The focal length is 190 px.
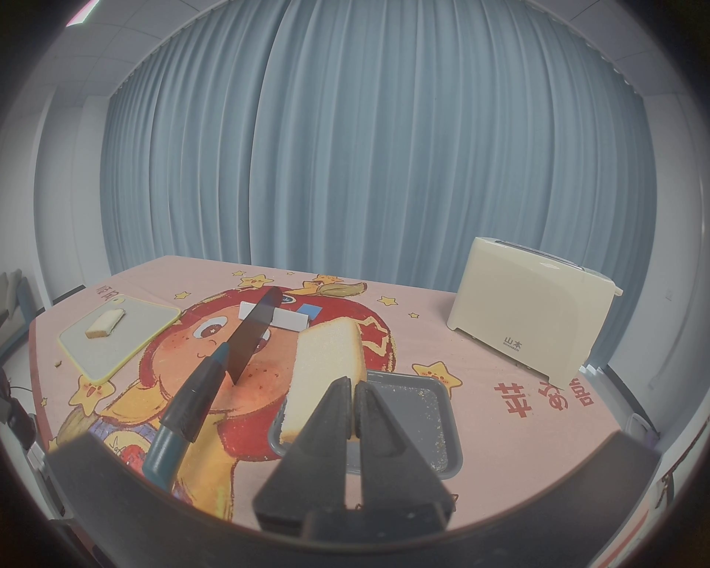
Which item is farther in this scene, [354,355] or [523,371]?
[523,371]

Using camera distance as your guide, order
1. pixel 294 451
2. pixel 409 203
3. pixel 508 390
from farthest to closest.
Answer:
pixel 409 203 > pixel 508 390 > pixel 294 451

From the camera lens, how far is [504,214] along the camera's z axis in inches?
30.34

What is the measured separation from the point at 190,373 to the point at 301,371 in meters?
0.17

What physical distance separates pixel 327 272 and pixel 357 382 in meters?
0.97

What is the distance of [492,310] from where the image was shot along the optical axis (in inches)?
9.58

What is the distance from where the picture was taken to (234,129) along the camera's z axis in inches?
30.90

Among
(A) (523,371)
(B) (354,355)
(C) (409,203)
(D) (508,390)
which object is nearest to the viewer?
(B) (354,355)

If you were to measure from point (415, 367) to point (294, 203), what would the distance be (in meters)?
0.96

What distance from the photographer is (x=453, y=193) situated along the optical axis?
2.554 ft

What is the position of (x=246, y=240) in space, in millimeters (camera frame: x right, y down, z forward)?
(-636, -256, 1026)

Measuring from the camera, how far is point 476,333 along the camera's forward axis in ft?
0.87

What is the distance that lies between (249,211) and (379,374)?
3.674 ft

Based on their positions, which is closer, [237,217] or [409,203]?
[409,203]

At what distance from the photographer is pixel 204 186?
0.96 metres

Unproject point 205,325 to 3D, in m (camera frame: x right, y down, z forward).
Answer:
(-0.232, 0.064, 0.249)

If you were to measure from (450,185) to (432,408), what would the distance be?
90.4cm

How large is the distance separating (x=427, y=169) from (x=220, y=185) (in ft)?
3.74

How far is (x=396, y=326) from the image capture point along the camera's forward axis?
0.30 m

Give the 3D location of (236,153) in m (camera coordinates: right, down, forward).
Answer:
(-0.656, -0.724, 0.829)

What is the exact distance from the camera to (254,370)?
19.3 cm

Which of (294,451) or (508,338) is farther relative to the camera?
(508,338)

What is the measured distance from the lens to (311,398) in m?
0.09
